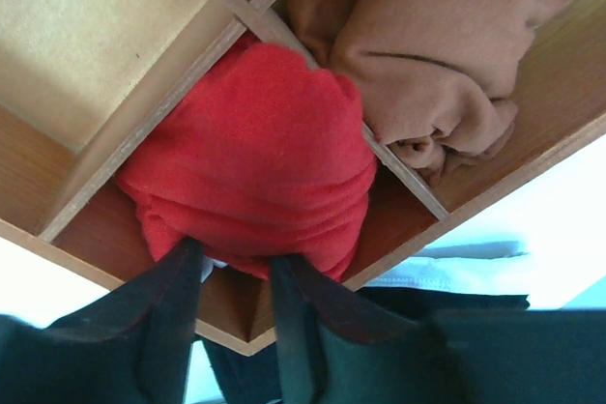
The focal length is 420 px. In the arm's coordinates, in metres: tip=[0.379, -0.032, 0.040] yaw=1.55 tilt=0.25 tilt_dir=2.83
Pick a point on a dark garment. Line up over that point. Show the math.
Dark garment: pixel (245, 374)
Spot straight below the gripper: (228, 194)
Error right in the image ≈ 0.004 m
Error up in the image ≈ -0.063 m
Image right, in the arm's axes = (cos(yaw), sin(yaw)) = (cos(1.55), sin(1.55)) = (0.021, 1.000)
Image up, in the arm's axes = (-sin(yaw), cos(yaw)) = (-1.000, 0.021)
Move = error right × image right + error up × image up = 0.004 × (0.021, 1.000) + (-0.063) × (-1.000, 0.021) = (0.063, 0.003) m
New position = tip + move = (0.379, -0.032) + (0.063, 0.003) = (0.442, -0.029) m
Length of the move = √(0.063² + 0.003²) = 0.063 m
Lined up to begin with (within 0.02 m)? 0.063 ≥ 0.02, so no
